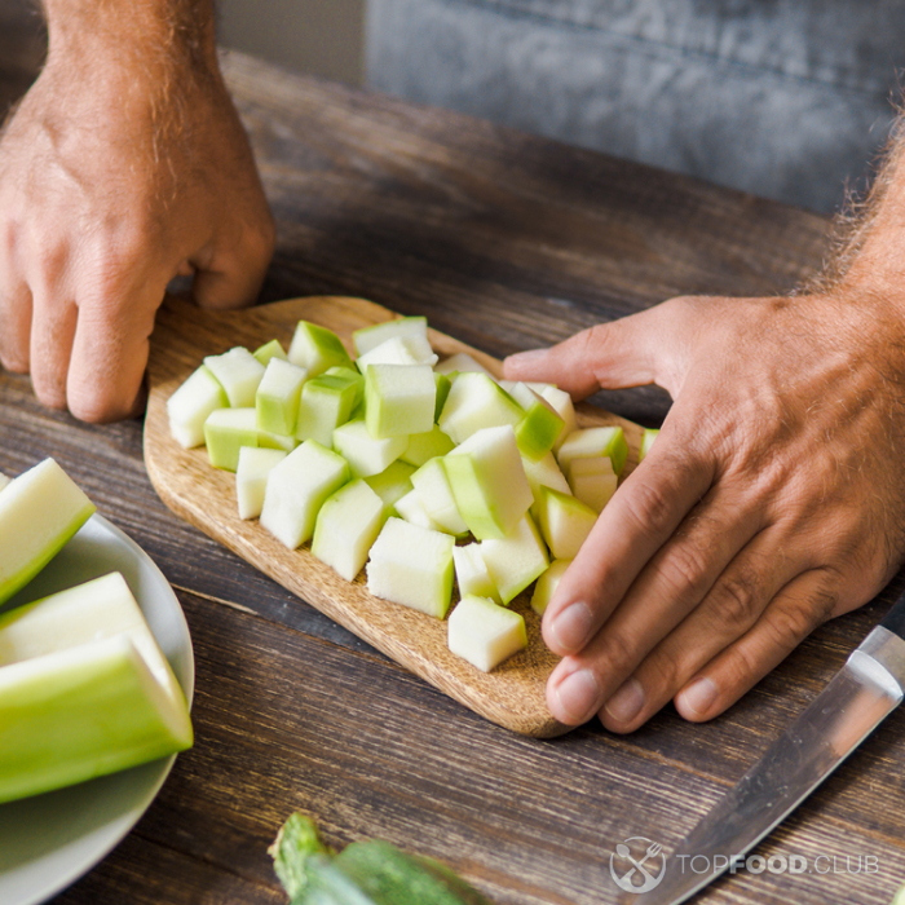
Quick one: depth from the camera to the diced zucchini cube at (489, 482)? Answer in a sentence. That's 0.437 meters.
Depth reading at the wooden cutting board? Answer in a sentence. The depth is 0.456 meters.
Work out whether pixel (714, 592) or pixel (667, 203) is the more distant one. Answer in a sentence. Pixel (667, 203) is farther.
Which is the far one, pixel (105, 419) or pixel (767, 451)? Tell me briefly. Probably pixel (105, 419).
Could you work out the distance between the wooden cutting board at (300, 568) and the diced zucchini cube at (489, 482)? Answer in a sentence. I get 0.073 meters.
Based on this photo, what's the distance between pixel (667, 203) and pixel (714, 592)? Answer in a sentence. That's roughly 0.288 meters.
